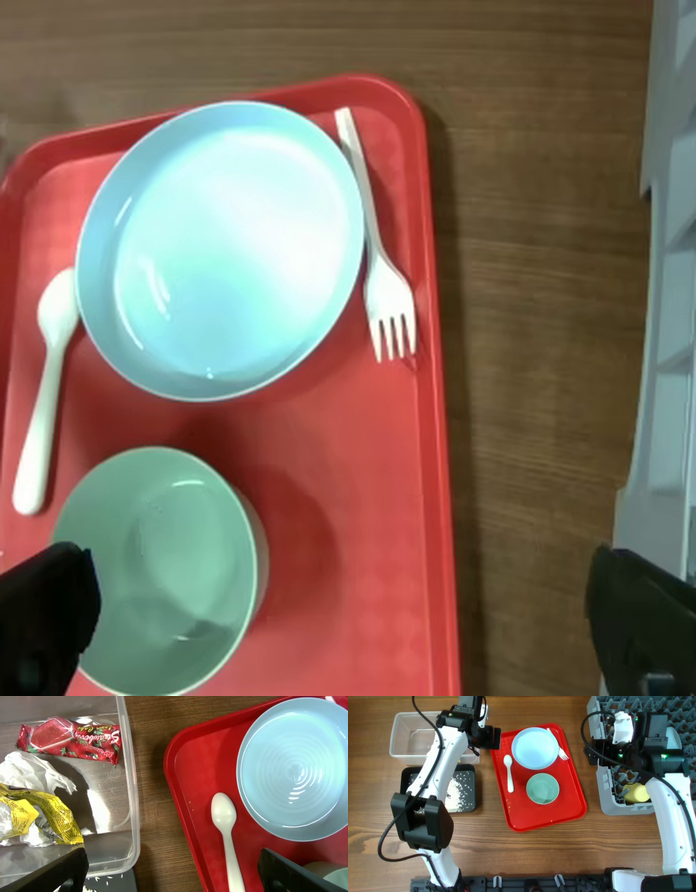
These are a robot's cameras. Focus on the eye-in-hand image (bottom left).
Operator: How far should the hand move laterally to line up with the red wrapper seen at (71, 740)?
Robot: I'd say 121 millimetres to the left.
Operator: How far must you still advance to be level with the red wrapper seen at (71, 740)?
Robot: About 143 millimetres along the axis.
